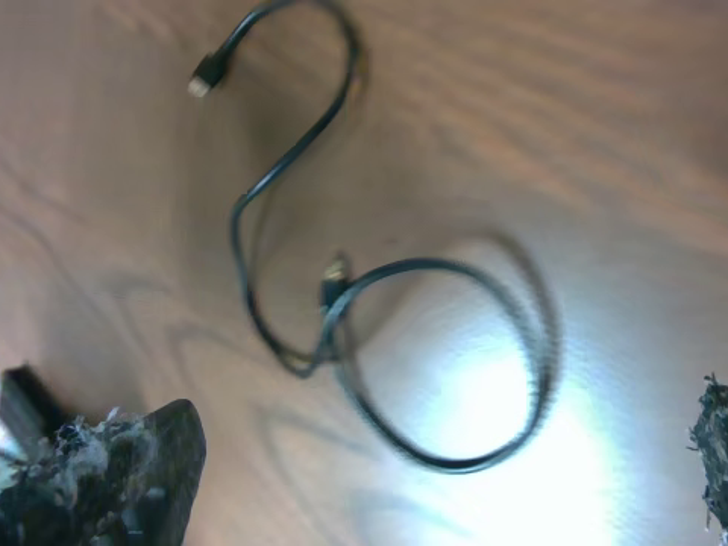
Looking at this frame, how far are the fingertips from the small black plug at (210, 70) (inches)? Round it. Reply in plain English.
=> From the end effector fingertips to the small black plug at (210, 70) it is 14 in.
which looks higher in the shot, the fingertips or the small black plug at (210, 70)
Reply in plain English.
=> The small black plug at (210, 70) is higher in the shot.
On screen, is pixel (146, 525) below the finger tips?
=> Yes.
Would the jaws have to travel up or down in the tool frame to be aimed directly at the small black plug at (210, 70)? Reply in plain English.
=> In the gripper's frame, the vertical direction toward the small black plug at (210, 70) is up.
